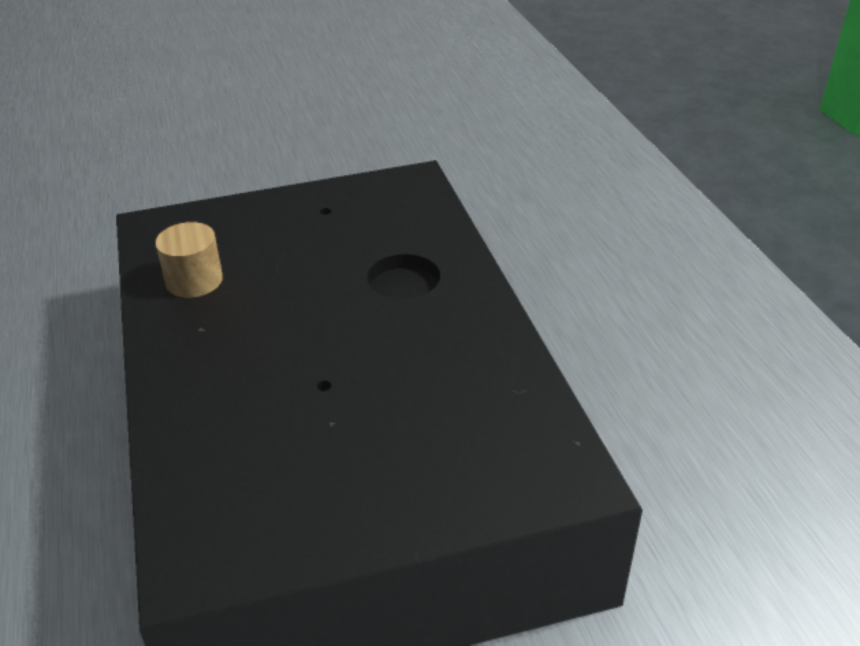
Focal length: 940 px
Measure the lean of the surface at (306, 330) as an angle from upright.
90°
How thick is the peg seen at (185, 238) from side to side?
2 centimeters
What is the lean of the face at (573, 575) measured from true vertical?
0°
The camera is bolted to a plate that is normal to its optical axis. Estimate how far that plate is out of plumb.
40°
